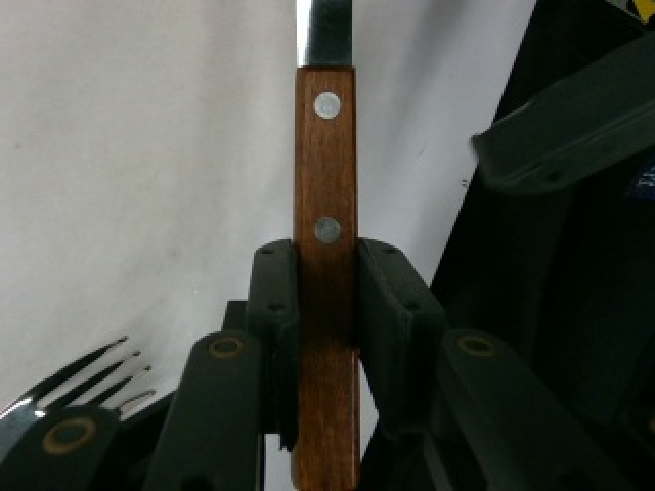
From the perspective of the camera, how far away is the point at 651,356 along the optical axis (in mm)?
213

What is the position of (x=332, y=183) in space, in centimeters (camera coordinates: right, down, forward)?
(0.1, -1.2, 8.8)

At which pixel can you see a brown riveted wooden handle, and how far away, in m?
[326, 162], 0.087 m

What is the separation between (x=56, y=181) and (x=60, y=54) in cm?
3.9

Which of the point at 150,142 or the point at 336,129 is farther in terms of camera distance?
the point at 150,142

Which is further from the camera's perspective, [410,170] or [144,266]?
[410,170]

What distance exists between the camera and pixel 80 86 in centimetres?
13.1

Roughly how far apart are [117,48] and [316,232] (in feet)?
0.324

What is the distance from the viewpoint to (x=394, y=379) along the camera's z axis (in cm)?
7.2

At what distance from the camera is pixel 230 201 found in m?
0.145

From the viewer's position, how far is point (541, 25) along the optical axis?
18.1 centimetres

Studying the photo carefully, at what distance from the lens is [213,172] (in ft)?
0.471

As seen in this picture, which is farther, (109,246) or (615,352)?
(615,352)

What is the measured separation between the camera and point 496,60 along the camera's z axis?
0.570ft

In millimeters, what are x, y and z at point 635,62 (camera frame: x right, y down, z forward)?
(58, -35, 90)

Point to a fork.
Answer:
[60,399]

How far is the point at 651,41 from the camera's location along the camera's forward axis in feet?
0.295

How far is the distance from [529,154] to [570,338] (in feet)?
0.553

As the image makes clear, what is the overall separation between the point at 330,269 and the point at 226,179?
2.79 inches
